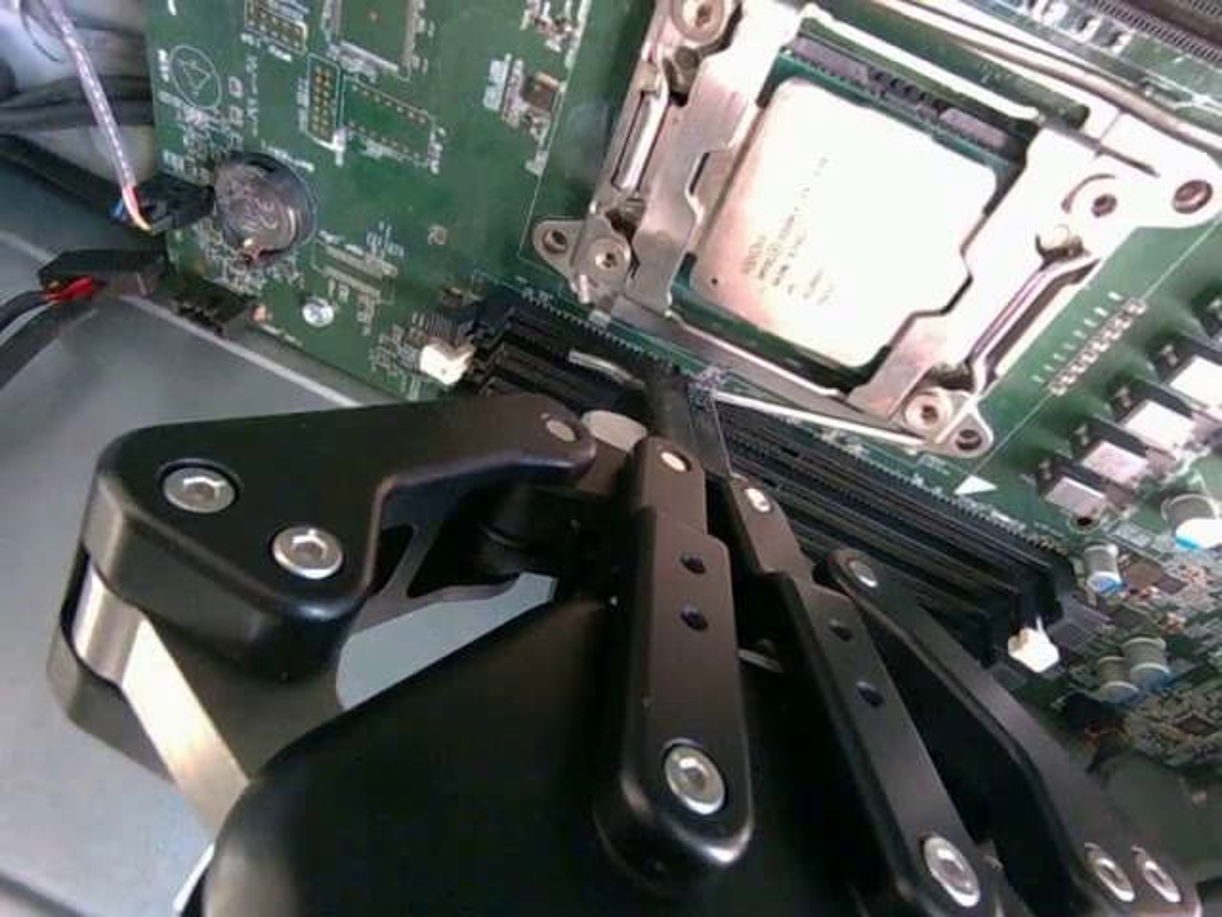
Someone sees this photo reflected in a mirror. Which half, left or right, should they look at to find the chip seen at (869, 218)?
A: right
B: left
B

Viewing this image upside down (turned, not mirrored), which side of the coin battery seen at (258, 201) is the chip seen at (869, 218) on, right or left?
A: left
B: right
A

